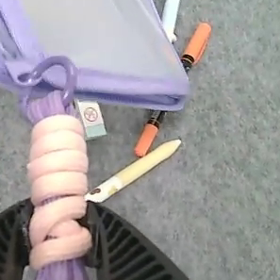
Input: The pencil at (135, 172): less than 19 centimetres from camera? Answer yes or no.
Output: No.
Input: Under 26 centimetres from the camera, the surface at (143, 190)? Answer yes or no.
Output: No.
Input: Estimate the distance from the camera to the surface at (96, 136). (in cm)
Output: 29.3
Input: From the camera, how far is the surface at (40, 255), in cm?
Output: 11.0
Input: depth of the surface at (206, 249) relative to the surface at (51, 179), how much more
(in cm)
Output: 22.2
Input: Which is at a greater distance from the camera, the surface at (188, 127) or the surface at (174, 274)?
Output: surface at (188, 127)
